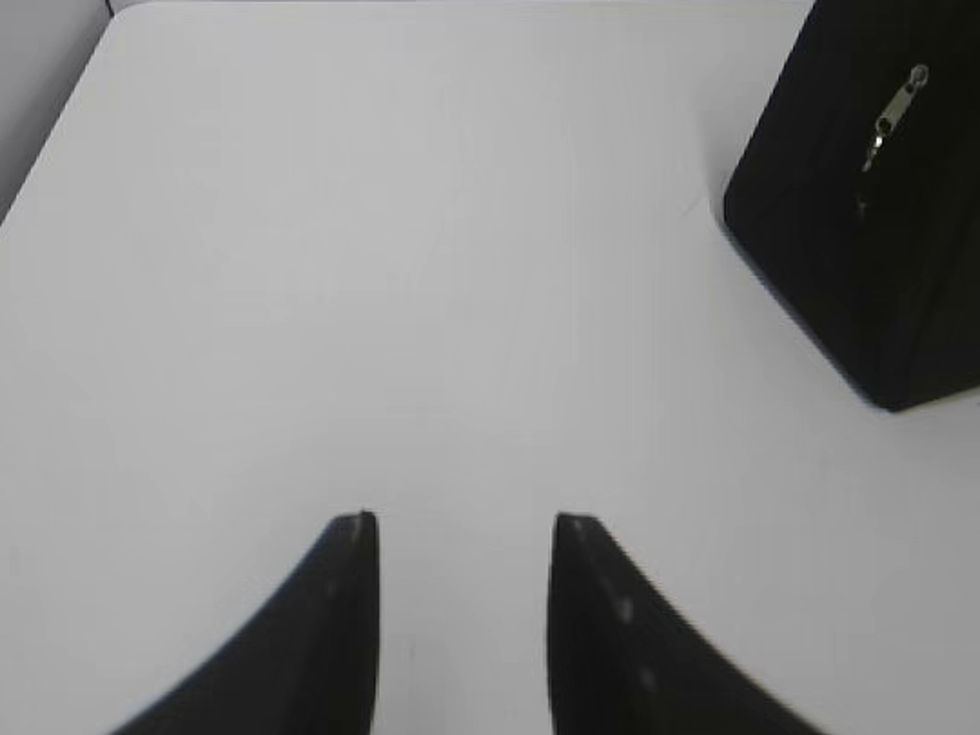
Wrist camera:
Gripper-to-zipper at [895, 113] alignment offset, please. Answer in a sentence.
Move 0.177 m to the right and 0.029 m up.
If we only count the gripper's forward direction, how far is the zipper at [895, 113] from the fingertips? Tell me briefly.
Close to 0.270 m.
